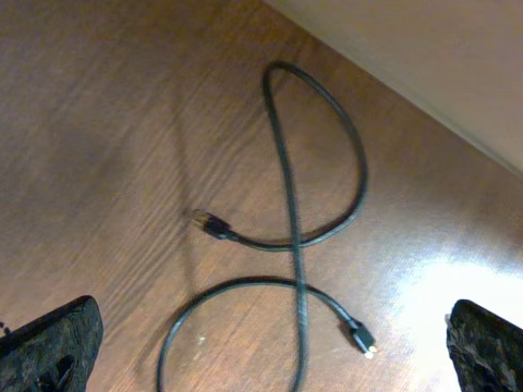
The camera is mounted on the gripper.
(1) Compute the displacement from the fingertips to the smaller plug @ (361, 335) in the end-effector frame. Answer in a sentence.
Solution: 71 mm to the right, 159 mm down and 148 mm forward to get there.
